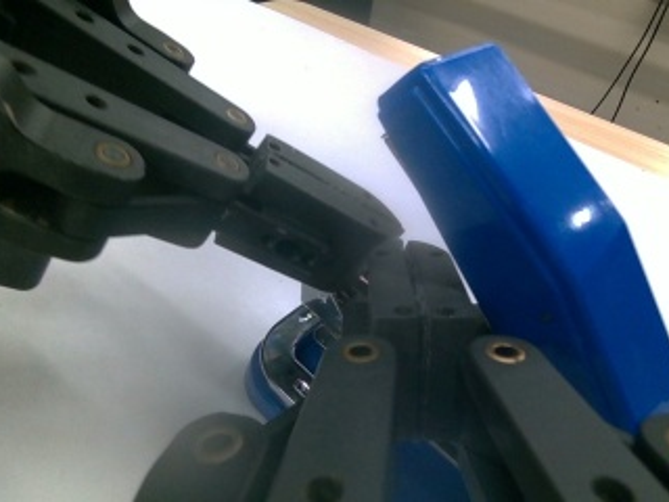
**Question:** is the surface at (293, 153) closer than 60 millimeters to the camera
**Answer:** No.

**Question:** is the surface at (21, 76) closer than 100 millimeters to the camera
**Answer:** Yes.

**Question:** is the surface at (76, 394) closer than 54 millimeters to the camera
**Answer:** No.

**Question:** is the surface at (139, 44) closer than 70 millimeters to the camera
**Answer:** No.

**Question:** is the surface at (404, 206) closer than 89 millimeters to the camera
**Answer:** No.

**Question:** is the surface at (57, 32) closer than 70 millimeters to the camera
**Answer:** No.

